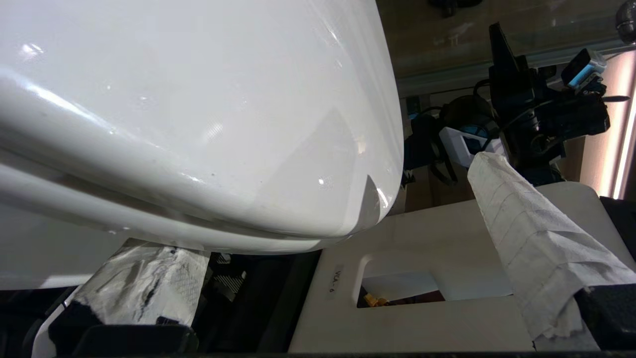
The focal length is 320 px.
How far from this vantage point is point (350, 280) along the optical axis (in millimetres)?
321

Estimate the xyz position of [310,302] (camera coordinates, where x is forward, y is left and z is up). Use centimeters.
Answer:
(32.3, 0.8, -11.8)

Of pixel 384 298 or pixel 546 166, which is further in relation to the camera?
pixel 546 166

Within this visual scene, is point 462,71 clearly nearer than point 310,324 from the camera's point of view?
No

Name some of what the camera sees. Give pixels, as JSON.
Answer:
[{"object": "warm light strip", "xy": [626, 142]}]

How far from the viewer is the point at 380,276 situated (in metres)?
0.322

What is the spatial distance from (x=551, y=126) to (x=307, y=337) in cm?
44.9

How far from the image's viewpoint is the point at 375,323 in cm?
27.3

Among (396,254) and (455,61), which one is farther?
(455,61)

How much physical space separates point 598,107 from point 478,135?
0.147 metres

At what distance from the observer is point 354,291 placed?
0.310m

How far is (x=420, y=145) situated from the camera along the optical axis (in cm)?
54.0

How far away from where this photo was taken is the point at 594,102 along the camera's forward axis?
0.426 m

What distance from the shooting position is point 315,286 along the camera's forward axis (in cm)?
33.6

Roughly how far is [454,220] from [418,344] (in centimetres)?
12.8

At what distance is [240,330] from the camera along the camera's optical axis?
0.371 metres

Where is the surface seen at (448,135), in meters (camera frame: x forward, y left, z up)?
(0.514, -0.207, 0.078)

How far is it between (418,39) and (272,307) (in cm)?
148.9
